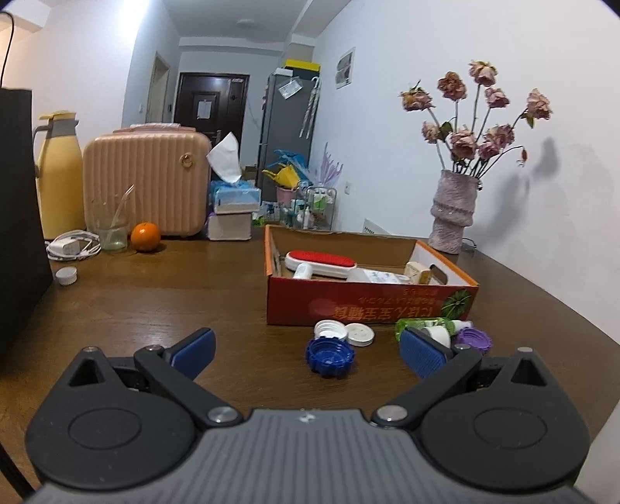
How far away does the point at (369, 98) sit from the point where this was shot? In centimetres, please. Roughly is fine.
Approximately 171 centimetres.
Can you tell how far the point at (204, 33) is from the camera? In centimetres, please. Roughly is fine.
Roughly 317 centimetres from the viewpoint.
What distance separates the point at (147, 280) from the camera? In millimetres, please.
The camera is 418 millimetres from the point at (147, 280).
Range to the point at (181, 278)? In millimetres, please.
445 millimetres, roughly.
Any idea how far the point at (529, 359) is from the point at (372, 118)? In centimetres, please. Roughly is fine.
Around 192 centimetres.
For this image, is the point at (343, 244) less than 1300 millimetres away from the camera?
yes
